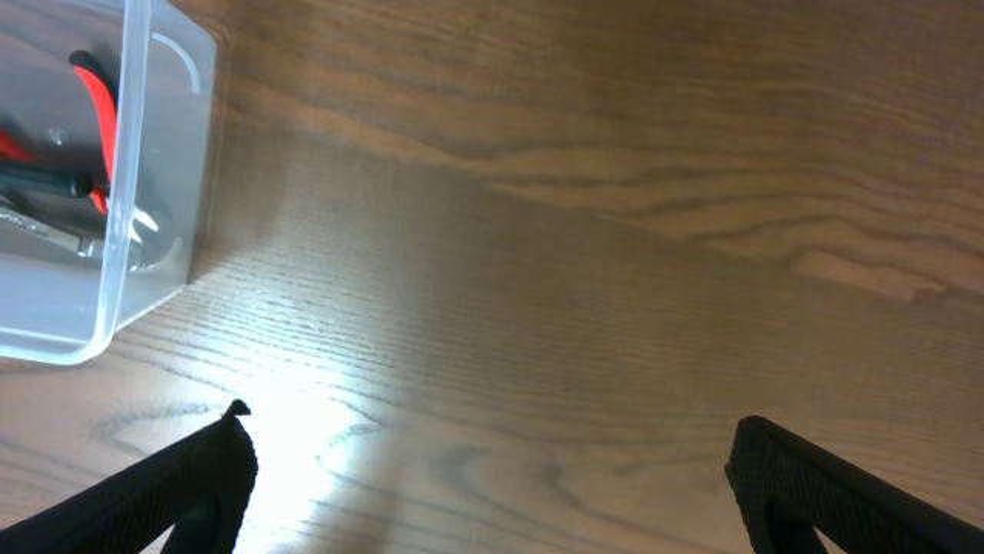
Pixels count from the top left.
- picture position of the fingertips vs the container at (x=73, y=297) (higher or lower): lower
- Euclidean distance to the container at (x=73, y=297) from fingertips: 34.7 centimeters
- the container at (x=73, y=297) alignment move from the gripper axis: left 26.7 centimeters / down 7.4 centimeters
